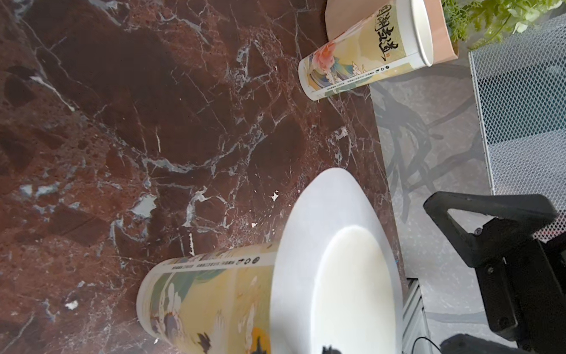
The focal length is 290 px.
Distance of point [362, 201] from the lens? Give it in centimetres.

15.0 cm

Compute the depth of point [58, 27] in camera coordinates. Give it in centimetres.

21.5 cm

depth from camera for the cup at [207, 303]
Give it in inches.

5.9 in

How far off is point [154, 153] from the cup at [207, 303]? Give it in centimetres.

14.5 cm

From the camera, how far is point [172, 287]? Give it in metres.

0.184 m

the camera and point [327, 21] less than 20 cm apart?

No

